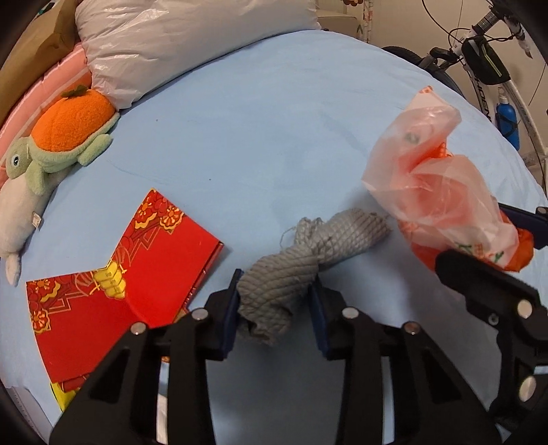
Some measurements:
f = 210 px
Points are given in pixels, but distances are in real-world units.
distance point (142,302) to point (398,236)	7.0 in.
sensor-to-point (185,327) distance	2.7 in.
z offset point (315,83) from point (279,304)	4.5 in.
